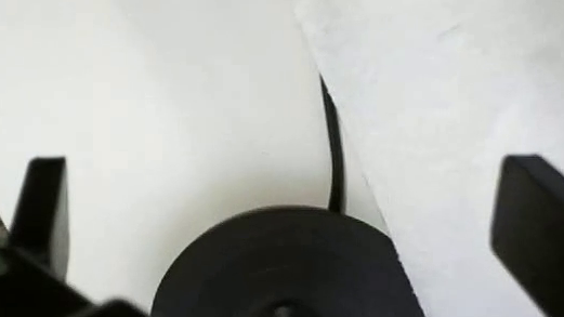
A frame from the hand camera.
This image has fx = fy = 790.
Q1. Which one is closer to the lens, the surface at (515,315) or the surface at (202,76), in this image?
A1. the surface at (202,76)

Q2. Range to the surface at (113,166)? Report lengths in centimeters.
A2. 40.5 centimetres

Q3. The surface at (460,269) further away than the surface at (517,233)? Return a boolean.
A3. true

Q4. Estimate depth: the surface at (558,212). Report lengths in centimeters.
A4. 15.0 centimetres

